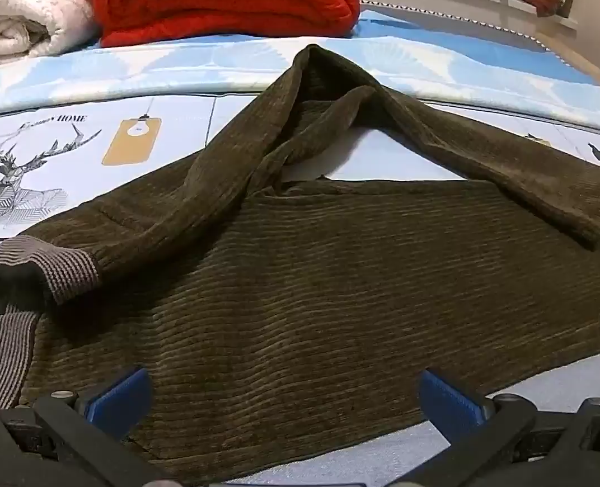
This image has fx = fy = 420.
Checking: how far is the spot at column 470, row 141 from the spot at column 237, row 130? Answer in metres. Answer in JSON. Answer: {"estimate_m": 0.309}
Checking: how far is the spot at column 487, row 384 from the spot at column 160, row 22? Answer in metres. Answer in JSON. Answer: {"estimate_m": 0.881}
Checking: how far is the spot at column 515, row 132 from the spot at column 87, row 338? Answer in metres. Answer in JSON. Answer: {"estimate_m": 0.672}
Looking at this photo, what's the depth of the spot at column 470, row 141? Answer in metres. Answer in JSON. Answer: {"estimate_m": 0.518}
